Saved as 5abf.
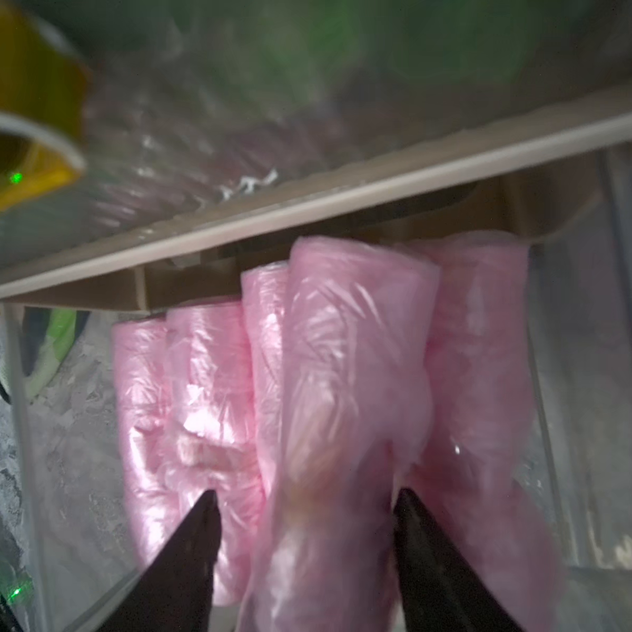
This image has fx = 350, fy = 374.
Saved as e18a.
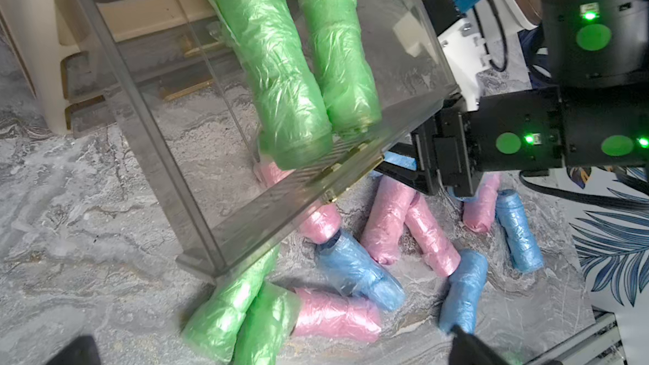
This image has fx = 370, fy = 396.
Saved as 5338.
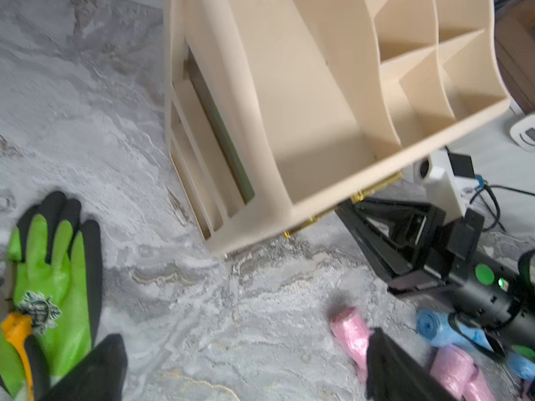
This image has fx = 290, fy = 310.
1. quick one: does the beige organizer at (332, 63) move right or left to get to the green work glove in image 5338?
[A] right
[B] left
[B]
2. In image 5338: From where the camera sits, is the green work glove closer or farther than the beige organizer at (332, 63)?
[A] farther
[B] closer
[A]
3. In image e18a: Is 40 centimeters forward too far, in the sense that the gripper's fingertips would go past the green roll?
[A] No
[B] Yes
[B]
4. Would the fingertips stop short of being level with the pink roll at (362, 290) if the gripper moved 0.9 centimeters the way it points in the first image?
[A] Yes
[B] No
[A]
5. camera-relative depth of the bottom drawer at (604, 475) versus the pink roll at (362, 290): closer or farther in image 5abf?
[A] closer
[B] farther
[B]
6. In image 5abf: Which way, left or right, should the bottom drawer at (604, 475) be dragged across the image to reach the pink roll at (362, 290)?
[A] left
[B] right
[A]
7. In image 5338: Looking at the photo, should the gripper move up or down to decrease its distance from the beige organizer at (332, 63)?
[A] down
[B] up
[B]
